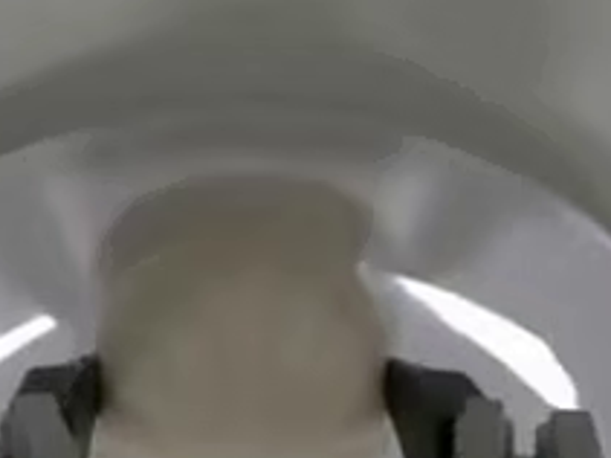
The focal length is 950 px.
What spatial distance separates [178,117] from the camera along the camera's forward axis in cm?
24.3

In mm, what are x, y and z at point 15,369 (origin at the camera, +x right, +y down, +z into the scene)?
(-73, 35, 236)

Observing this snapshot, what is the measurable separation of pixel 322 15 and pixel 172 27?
41 mm

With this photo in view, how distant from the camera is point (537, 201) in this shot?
0.859 ft

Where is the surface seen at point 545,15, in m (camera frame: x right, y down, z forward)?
(0.066, -0.060, 0.269)

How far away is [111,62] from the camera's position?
0.796ft

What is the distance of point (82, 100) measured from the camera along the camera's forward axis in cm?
24.1

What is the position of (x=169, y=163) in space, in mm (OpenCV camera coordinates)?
(-35, -16, 236)

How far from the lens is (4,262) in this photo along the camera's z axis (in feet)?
0.747

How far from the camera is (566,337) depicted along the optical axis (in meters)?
0.271

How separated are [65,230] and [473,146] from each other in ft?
0.374

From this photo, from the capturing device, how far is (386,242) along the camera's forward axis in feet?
0.840

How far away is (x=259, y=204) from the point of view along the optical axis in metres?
0.242

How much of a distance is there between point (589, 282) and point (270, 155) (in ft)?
0.312

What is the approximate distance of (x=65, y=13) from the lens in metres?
0.239
